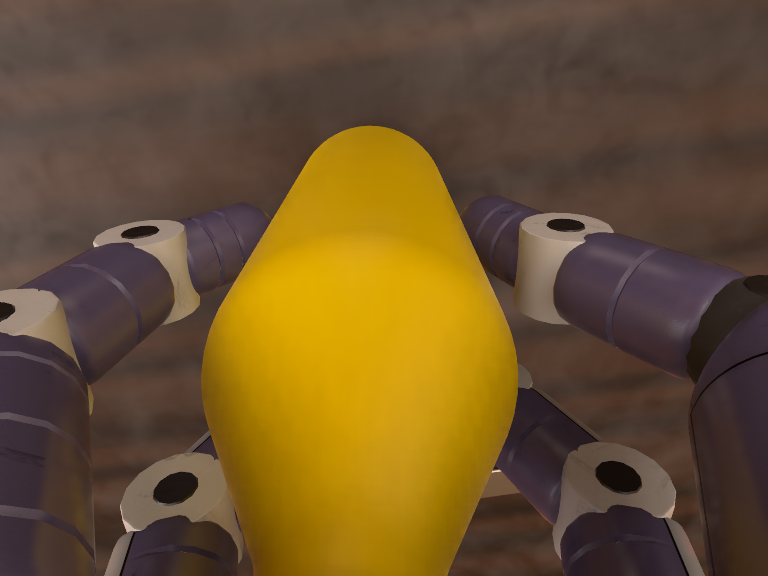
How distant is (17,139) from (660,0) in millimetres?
348

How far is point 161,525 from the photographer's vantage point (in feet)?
0.42

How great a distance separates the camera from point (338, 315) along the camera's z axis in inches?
3.64

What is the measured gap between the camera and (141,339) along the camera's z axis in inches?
5.54

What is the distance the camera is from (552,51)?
268 millimetres

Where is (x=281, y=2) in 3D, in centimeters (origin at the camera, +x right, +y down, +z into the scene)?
(-5.1, -14.3, 25.8)

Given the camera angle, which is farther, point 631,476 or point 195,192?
point 195,192

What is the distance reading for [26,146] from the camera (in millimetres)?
288

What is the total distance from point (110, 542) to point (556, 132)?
1.503ft

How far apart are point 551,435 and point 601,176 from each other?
193mm

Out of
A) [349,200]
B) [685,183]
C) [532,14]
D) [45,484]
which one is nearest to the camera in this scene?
[45,484]

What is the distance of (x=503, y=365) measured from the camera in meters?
0.10

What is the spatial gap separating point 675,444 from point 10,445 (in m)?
0.42

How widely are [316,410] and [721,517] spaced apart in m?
0.06

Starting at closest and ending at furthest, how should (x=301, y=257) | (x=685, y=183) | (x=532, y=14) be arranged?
(x=301, y=257) < (x=532, y=14) < (x=685, y=183)

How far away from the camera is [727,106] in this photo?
0.28 metres

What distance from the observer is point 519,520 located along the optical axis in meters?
0.42

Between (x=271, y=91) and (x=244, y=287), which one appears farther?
(x=271, y=91)

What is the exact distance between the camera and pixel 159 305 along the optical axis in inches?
5.66

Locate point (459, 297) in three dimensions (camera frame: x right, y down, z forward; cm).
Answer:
(1.5, 0.2, 10.2)

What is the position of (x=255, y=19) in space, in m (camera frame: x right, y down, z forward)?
(-0.065, -0.136, 0.261)

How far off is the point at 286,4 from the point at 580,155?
17.6 cm

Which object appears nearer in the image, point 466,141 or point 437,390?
point 437,390
